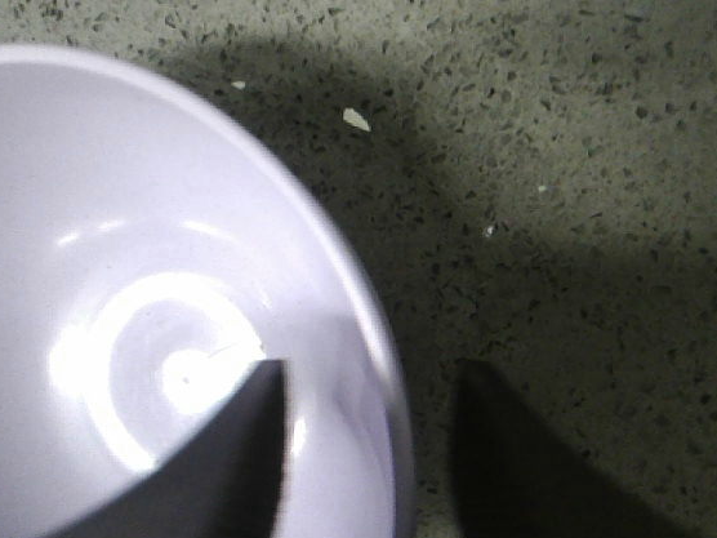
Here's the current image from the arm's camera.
The table seen at (x=606, y=152) appears at a camera distance of 131 mm.
Measured from the camera, the farther of the spot at pixel (x=62, y=306) and the spot at pixel (x=152, y=123) is the spot at pixel (x=62, y=306).
The spot at pixel (x=423, y=339) sits deeper in the scene than the spot at pixel (x=270, y=498), by 40 mm.
Measured from the camera, the lavender bowl seen at (x=116, y=217) is 142 mm away.
Relative to the camera, the spot at pixel (x=123, y=438) sits at a depth of 157 mm.
The spot at pixel (x=123, y=438) and the table seen at (x=606, y=152) sit about 127 mm from each other.
Relative to the camera, the spot at pixel (x=579, y=293) sits at a depth of 135 mm.
